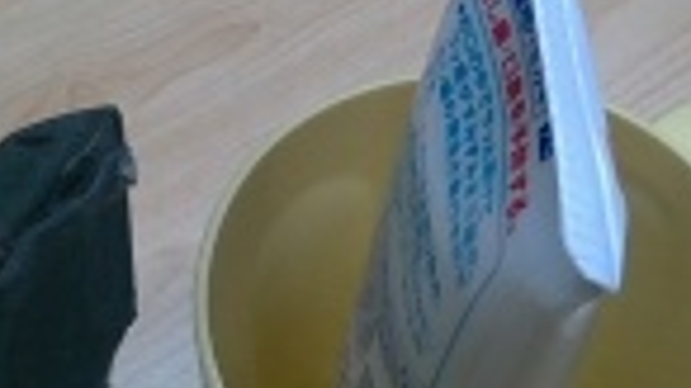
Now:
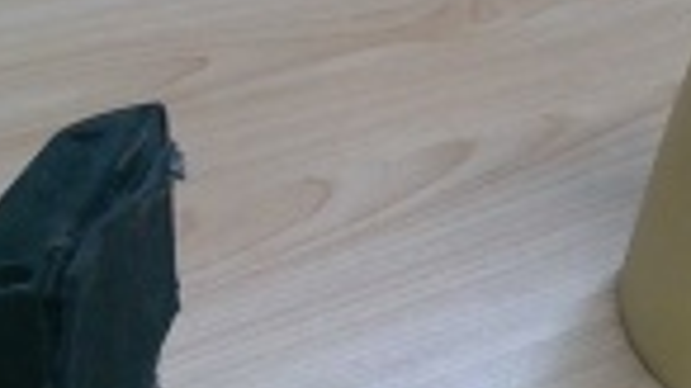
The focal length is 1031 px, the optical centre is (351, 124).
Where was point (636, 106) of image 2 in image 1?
hidden
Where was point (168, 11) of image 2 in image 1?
out of view
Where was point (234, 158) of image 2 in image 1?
out of view
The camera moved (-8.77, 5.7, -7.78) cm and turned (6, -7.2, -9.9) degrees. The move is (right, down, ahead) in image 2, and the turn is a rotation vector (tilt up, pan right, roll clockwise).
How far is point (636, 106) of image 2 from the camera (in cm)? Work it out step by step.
Same point in image 1: hidden, so can't triangulate
Depth ≈ 35.0 cm
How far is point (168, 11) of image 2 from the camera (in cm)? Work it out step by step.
Same point in image 1: out of view, so can't triangulate
Depth ≈ 35.7 cm
